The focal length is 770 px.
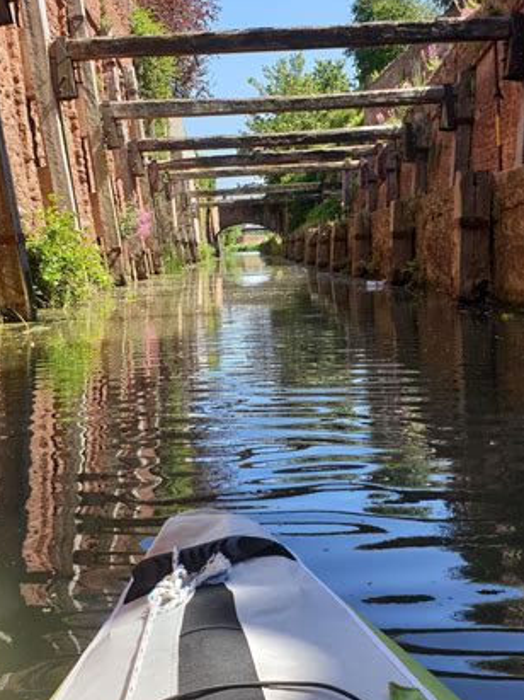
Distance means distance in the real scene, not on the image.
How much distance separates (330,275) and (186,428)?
17032 millimetres

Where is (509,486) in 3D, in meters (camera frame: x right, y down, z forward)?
(0.83, 0.45, 2.67)

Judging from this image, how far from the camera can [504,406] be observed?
381cm

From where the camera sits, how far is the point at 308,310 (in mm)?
9573

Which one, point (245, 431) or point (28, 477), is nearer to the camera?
point (28, 477)

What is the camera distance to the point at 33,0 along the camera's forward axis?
10.6m

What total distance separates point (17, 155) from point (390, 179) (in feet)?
33.2

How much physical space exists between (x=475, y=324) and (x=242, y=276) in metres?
16.1

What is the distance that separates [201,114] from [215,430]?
38.5ft

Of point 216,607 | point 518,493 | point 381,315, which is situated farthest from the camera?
point 381,315

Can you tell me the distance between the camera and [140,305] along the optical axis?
421 inches

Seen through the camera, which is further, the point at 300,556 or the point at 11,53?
the point at 11,53

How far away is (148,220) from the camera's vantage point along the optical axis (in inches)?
707

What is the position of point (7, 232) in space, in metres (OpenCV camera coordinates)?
(-2.64, -1.22, 7.87)

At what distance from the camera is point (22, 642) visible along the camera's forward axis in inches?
66.5

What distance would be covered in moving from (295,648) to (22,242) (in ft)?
24.6

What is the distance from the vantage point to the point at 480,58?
1172 cm

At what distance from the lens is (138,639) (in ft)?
4.46

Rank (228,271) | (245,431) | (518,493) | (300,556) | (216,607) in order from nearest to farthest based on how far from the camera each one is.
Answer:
(216,607) < (300,556) < (518,493) < (245,431) < (228,271)

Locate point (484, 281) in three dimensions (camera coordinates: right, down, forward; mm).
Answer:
(2573, -798, 9046)

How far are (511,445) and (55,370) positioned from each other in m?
3.23

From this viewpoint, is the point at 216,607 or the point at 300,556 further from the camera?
the point at 300,556

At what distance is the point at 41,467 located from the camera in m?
3.01
